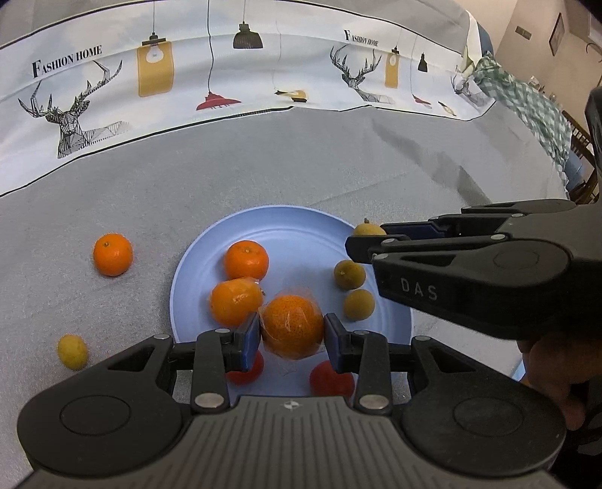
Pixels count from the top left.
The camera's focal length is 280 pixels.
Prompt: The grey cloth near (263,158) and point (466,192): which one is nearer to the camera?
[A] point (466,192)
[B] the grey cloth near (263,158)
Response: [B]

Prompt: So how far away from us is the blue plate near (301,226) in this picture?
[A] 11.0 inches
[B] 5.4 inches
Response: [A]

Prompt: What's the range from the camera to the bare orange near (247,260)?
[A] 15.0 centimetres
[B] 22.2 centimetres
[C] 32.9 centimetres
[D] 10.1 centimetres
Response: [B]

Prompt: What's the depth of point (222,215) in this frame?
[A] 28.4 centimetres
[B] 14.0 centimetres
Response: [A]

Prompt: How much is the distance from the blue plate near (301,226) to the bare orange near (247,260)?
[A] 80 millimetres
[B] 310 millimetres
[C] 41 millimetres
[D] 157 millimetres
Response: [A]

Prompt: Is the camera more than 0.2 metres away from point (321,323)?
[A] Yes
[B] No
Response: [B]

